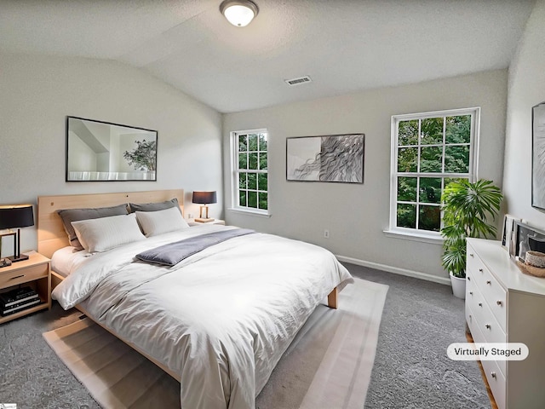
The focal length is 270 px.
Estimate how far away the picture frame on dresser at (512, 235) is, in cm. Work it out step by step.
Edge pixels: (517, 218), (509, 254)
True size ~ 30.2 cm
Size in the image = sqrt((517 - 509)**2 + (254 - 218)**2) = 37 px
Distance = focal length * true size / size in the image = 270 * 30.2 / 37 = 220.4 cm
